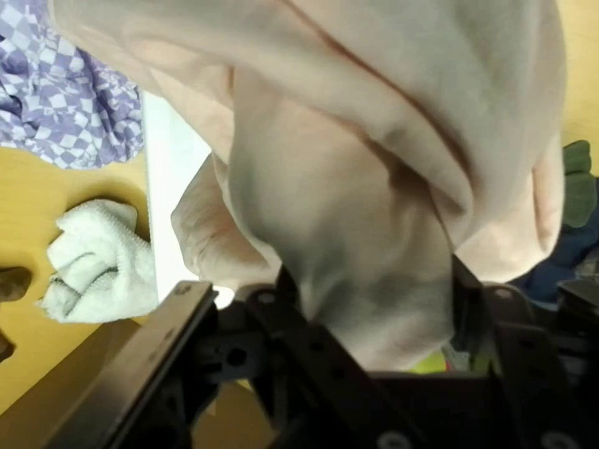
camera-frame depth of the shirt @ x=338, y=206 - 138 mm
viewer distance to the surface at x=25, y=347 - 704 mm
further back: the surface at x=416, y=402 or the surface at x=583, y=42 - the surface at x=583, y=42
